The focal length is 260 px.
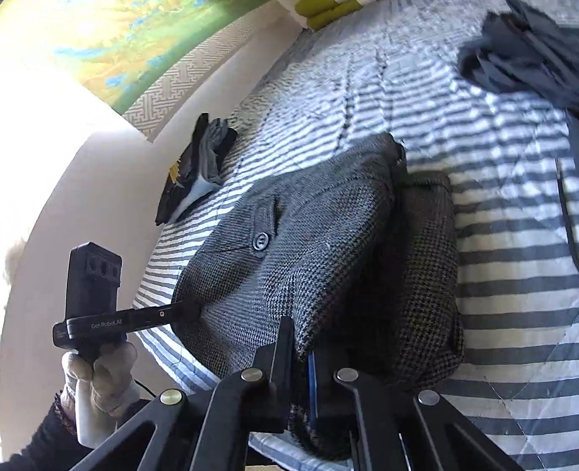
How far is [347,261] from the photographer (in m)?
0.12

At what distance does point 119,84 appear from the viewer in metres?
0.67

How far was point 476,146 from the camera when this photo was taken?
18.1 cm

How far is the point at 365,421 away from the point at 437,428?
2.0 centimetres

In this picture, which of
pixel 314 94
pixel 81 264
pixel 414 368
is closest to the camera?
pixel 414 368

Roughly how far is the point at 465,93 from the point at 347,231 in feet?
0.81

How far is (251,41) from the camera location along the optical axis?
1130mm

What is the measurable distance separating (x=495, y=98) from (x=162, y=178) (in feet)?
3.00

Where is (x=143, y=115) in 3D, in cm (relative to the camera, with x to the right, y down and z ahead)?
(-51.3, -43.0, 74.2)

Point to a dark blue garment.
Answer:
(552, 63)

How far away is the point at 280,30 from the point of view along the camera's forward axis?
1.33m

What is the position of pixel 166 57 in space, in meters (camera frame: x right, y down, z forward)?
(-0.503, -0.731, 0.791)

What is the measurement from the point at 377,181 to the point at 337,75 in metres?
0.45

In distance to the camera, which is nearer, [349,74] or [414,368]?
[414,368]

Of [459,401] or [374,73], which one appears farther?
[374,73]

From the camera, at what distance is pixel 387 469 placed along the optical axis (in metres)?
0.04

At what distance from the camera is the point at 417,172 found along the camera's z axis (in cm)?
21.8

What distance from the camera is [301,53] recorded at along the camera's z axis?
0.97 meters
